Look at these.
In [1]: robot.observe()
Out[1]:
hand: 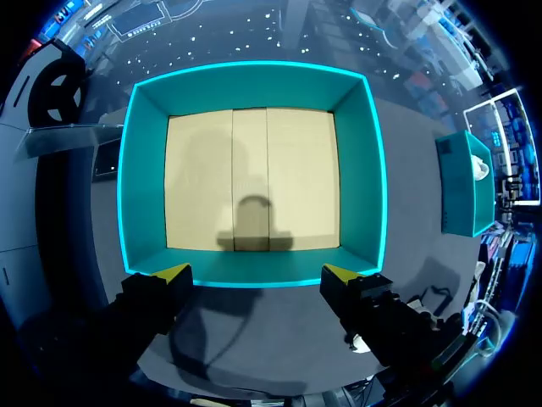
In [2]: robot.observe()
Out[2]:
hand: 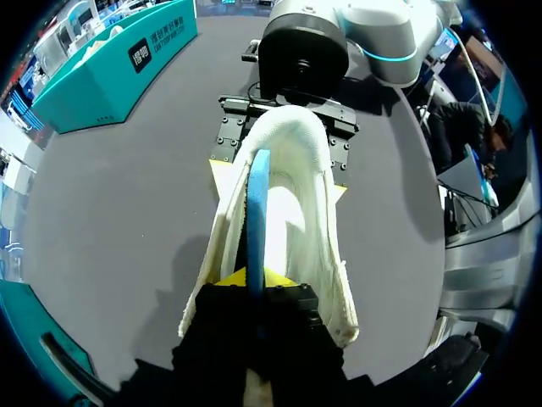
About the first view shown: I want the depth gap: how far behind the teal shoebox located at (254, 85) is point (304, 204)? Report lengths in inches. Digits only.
3.5

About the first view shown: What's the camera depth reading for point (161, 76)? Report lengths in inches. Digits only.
7.4

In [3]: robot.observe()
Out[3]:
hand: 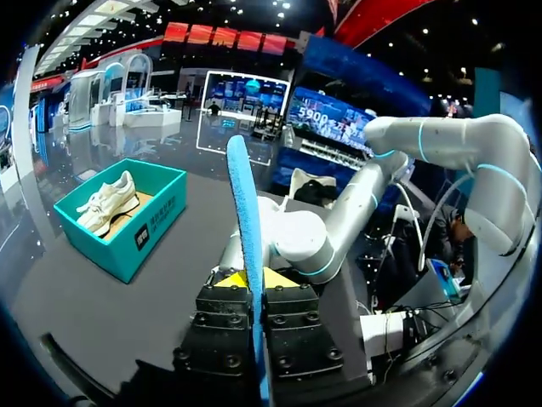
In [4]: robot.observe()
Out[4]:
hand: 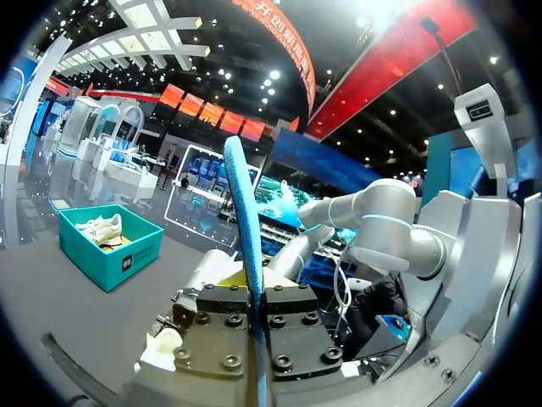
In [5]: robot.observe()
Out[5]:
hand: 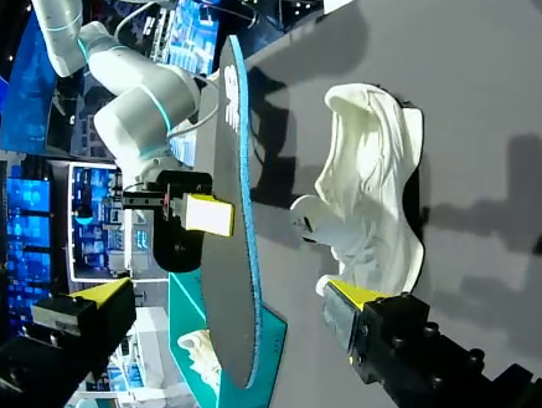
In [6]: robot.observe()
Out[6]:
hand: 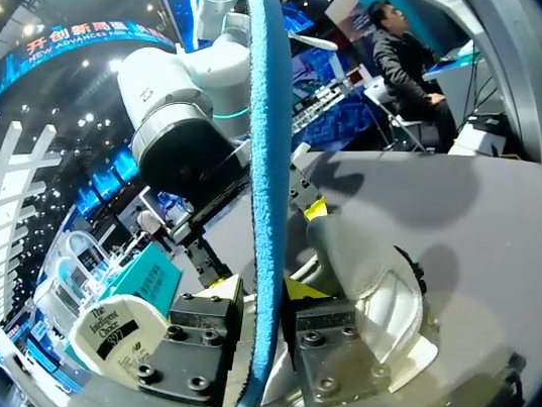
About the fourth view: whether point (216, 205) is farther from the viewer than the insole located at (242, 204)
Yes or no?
Yes

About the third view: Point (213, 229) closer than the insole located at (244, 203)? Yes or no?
No

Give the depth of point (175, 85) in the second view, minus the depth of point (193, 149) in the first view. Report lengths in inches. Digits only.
-3.4

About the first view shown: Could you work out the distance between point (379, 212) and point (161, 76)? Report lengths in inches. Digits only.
14.8

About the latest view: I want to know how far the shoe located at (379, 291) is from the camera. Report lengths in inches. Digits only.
3.2

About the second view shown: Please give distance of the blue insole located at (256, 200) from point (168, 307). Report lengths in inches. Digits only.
6.5

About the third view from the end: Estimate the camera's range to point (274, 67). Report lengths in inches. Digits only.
158.2

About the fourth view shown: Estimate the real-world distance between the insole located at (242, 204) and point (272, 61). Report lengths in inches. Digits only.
211.2

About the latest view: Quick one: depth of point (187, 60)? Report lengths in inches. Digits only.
9.8

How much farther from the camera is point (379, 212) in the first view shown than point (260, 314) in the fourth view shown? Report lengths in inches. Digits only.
4.8

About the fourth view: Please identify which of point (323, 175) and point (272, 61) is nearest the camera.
point (323, 175)

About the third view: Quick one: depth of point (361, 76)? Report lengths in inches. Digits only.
64.2

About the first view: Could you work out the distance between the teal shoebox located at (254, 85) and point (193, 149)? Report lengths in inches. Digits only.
6.7

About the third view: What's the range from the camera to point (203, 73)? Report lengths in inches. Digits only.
178.9

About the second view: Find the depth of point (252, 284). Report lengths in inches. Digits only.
3.4

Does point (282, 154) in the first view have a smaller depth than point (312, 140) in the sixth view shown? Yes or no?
Yes

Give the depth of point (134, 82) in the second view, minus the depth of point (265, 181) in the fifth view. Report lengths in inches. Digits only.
-15.0

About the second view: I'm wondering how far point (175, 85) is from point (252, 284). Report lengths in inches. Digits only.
12.9

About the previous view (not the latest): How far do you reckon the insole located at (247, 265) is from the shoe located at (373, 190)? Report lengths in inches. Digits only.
5.9

